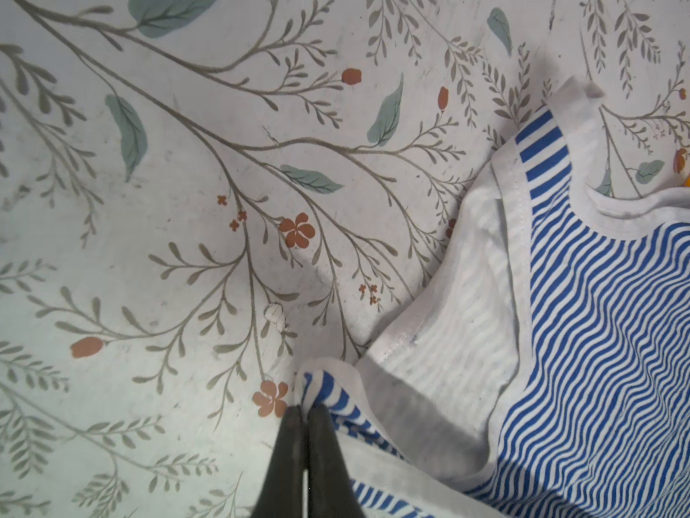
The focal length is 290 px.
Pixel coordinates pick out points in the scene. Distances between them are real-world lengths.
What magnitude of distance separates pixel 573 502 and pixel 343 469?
11.04 inches

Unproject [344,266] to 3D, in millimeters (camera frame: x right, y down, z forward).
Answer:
(-2, 4, 141)

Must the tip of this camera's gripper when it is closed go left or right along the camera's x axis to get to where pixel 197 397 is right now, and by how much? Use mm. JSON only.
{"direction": "left", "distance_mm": 52}

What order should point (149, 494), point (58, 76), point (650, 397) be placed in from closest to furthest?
1. point (58, 76)
2. point (149, 494)
3. point (650, 397)

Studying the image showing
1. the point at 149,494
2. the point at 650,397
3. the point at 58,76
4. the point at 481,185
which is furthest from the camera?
the point at 650,397

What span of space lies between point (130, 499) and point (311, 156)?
0.523ft

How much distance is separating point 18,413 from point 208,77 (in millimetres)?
139

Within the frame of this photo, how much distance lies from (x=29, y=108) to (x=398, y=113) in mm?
143

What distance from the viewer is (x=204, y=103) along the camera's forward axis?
0.107 m

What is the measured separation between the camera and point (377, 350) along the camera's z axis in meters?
0.150

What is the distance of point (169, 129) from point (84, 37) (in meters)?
0.037

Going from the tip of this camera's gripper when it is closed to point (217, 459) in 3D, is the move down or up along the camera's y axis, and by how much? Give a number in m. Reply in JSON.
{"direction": "down", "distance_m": 0.036}

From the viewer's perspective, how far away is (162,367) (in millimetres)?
113

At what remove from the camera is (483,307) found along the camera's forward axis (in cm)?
17.2

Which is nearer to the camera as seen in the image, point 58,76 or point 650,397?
point 58,76

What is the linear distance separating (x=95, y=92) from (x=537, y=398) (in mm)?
280

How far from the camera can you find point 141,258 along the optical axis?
0.344ft

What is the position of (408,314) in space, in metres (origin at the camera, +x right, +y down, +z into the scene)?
(0.031, 0.027, 0.156)

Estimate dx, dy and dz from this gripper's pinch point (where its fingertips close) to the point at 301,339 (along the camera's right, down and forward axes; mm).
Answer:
(-9, -14, 43)

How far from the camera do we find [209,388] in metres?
0.122

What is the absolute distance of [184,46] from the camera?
0.333 feet

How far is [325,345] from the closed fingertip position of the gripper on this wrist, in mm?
50

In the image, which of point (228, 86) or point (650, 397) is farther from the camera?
point (650, 397)

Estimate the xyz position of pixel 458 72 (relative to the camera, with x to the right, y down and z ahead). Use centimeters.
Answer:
(5.5, -8.7, 15.1)

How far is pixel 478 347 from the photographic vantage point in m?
0.177

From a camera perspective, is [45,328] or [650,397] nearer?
[45,328]

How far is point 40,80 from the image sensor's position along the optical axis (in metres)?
0.085
